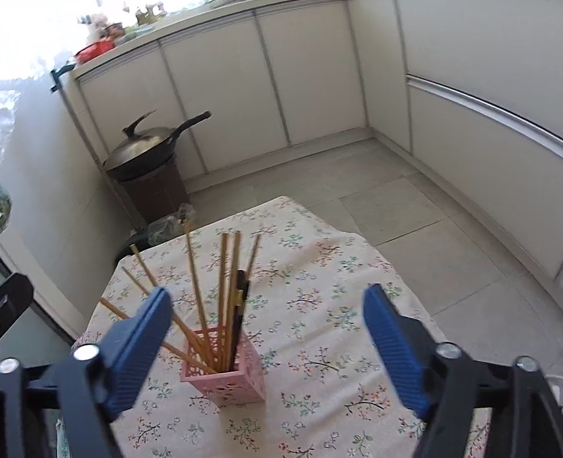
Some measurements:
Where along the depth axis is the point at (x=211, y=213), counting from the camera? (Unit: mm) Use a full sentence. Looking through the camera, the point at (x=211, y=213) is about 1268 millimeters away.
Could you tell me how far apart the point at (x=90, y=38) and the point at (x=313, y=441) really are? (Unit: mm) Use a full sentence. The point at (x=90, y=38) and the point at (x=313, y=441) are 1855 millimeters apart.
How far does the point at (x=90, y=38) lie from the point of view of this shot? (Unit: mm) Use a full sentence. Judging by eye, the point at (x=90, y=38) is 1136 millimeters from the camera.
